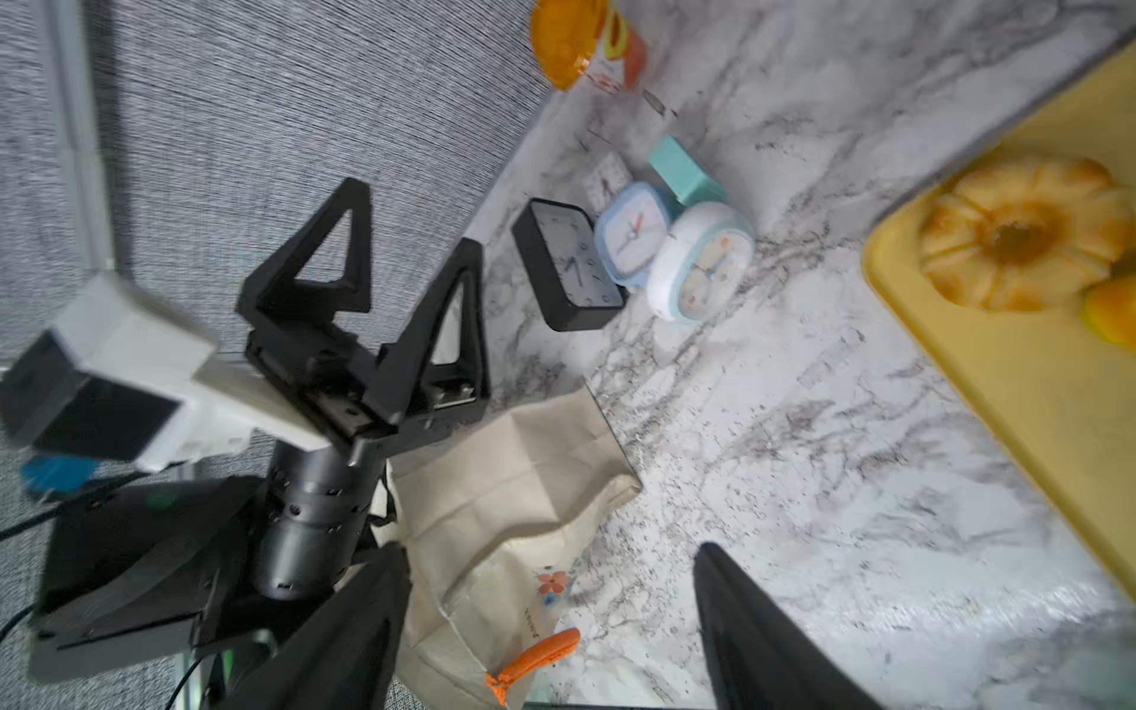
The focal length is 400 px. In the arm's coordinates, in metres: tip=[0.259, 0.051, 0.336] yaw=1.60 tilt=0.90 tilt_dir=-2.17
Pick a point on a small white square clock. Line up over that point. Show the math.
Small white square clock: pixel (610, 178)
Going straight down, the gripper lands at: (842, 416)
Offset right in the image ≈ -0.221 m
Offset up in the image ≈ 0.242 m
Image right, in the arm's axes = (cos(yaw), sin(yaw)) = (cos(1.60), sin(1.60)) = (-0.029, 1.000)
Image up, in the arm's axes = (-sin(yaw), cos(yaw)) = (-1.000, -0.029)
Move = offset right × image right + offset up × image up = -0.221 × (-0.029, 1.000) + 0.242 × (-1.000, -0.029) = (-0.236, -0.228) m
New position = tip + move = (0.259, 0.051) + (-0.236, -0.228) = (0.023, -0.177) m
Distance to move = √((-0.236)² + (-0.228)²) = 0.328 m
Lined up before the move (within 0.02 m)? 0.328 ≥ 0.02, so no
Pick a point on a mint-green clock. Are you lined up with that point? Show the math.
Mint-green clock: pixel (682, 172)
Going straight down, the gripper lands at: (842, 416)
Offset right in the image ≈ -0.108 m
Offset up in the image ≈ 0.204 m
Image right, in the arm's axes = (cos(yaw), sin(yaw)) = (cos(1.60), sin(1.60)) = (-0.029, 1.000)
Image up, in the arm's axes = (-sin(yaw), cos(yaw)) = (-1.000, -0.029)
Move = offset right × image right + offset up × image up = -0.108 × (-0.029, 1.000) + 0.204 × (-1.000, -0.029) = (-0.201, -0.114) m
New position = tip + move = (0.259, 0.051) + (-0.201, -0.114) = (0.058, -0.063) m
Distance to move = √((-0.201)² + (-0.114)²) = 0.231 m
Lined up (within 0.02 m)? 0.231 ≥ 0.02, so no
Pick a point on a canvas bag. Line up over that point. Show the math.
Canvas bag: pixel (511, 479)
Going straight down, the gripper lands at: (842, 416)
Offset right in the image ≈ -0.266 m
Offset up in the image ≈ -0.077 m
Image right, in the arm's axes = (cos(yaw), sin(yaw)) = (cos(1.60), sin(1.60)) = (-0.029, 1.000)
Image up, in the arm's axes = (-sin(yaw), cos(yaw)) = (-1.000, -0.029)
Move = offset right × image right + offset up × image up = -0.266 × (-0.029, 1.000) + (-0.077) × (-1.000, -0.029) = (0.085, -0.264) m
New position = tip + move = (0.259, 0.051) + (0.085, -0.264) = (0.344, -0.213) m
Distance to move = √(0.085² + (-0.264)²) = 0.277 m
Lined up before the move (within 0.02 m)? 0.277 ≥ 0.02, so no
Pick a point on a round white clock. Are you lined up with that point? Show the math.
Round white clock: pixel (699, 265)
Going straight down, the gripper lands at: (842, 416)
Offset right in the image ≈ -0.091 m
Offset up in the image ≈ 0.121 m
Image right, in the arm's axes = (cos(yaw), sin(yaw)) = (cos(1.60), sin(1.60)) = (-0.029, 1.000)
Image up, in the arm's axes = (-sin(yaw), cos(yaw)) = (-1.000, -0.029)
Move = offset right × image right + offset up × image up = -0.091 × (-0.029, 1.000) + 0.121 × (-1.000, -0.029) = (-0.118, -0.095) m
New position = tip + move = (0.259, 0.051) + (-0.118, -0.095) = (0.141, -0.044) m
Distance to move = √((-0.118)² + (-0.095)²) = 0.151 m
Lined up (within 0.02 m)? 0.151 ≥ 0.02, so no
